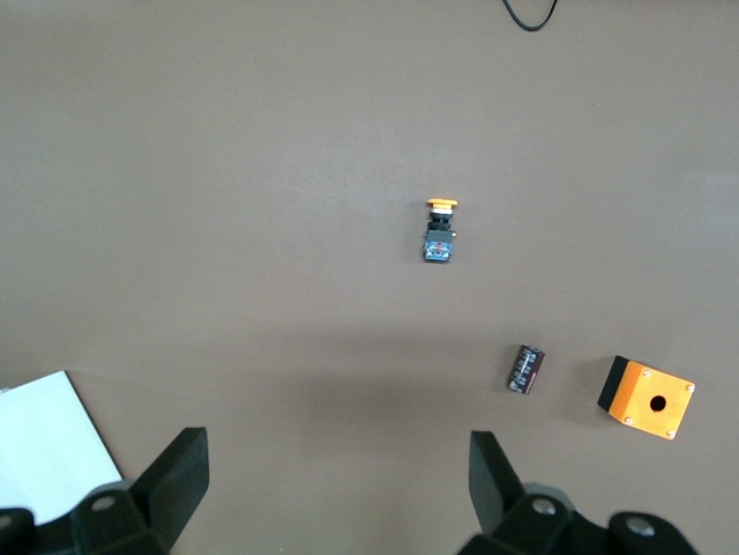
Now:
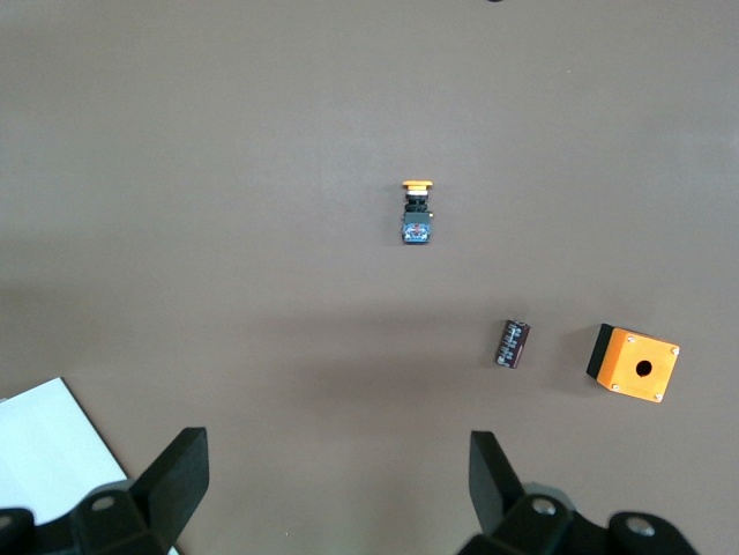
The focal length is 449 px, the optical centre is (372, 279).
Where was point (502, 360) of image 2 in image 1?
[515, 385]
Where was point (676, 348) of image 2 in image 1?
[691, 385]
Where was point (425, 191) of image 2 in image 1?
[450, 210]
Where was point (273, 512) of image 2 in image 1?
[269, 526]
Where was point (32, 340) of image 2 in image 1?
[40, 331]
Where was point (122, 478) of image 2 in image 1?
[120, 479]
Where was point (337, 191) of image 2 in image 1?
[361, 204]
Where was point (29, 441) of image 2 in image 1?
[29, 434]
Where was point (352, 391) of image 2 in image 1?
[360, 406]
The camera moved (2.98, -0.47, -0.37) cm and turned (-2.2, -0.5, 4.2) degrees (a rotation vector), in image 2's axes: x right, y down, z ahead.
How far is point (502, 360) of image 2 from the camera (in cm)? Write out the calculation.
Same point in image 1: (515, 385)
Lens distortion: small
With the camera's turn undone = (515, 385) rotated by (2.2, 0.5, -4.2) degrees = (525, 356)
Parallax in x = 525 - 502 = 23 px
Pixels from centre = 525 - 372 = 153 px
Depth = (focal length · move right - pixels from centre · move ahead) / parallax = (449 · 2.98 - 153 · (-0.37)) / 23 = (1338.02 - (-56.61)) / 23 = 1394.63 / 23 = 60.6 cm
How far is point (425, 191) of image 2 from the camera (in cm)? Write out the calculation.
Same point in image 1: (450, 210)
Lens distortion: small
With the camera's turn undone = (450, 210) rotated by (2.2, 0.5, -4.2) degrees = (449, 186)
Parallax in x = 449 - 425 = 24 px
Pixels from centre = 449 - 372 = 77 px
Depth = (focal length · move right - pixels from centre · move ahead) / parallax = (449 · 2.98 - 77 · (-0.37)) / 24 = (1338.02 - (-28.49)) / 24 = 1366.51 / 24 = 56.9 cm
